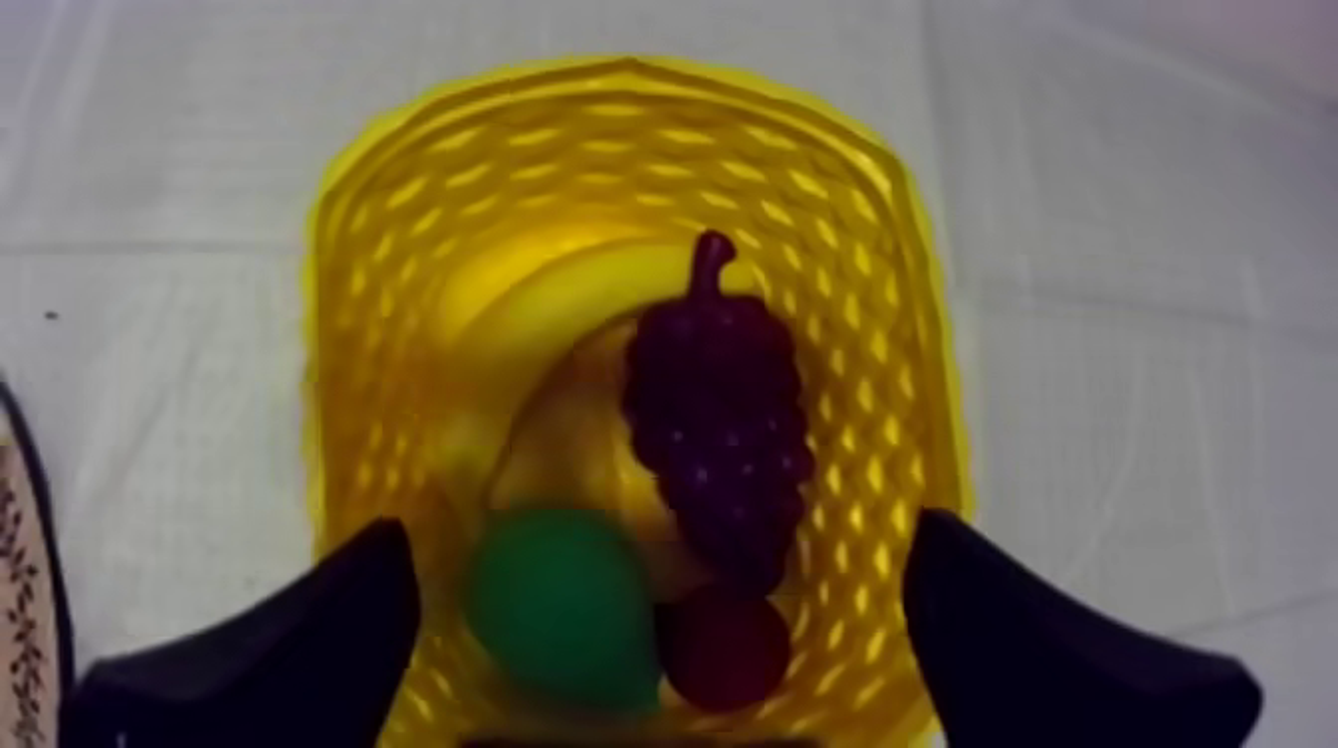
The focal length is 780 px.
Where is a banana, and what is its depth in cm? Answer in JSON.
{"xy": [606, 281], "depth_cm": 26.8}
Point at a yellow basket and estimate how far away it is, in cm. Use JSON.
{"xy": [550, 160], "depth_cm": 23.0}
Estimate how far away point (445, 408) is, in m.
0.24
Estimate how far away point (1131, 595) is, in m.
0.33
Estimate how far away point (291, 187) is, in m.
0.28
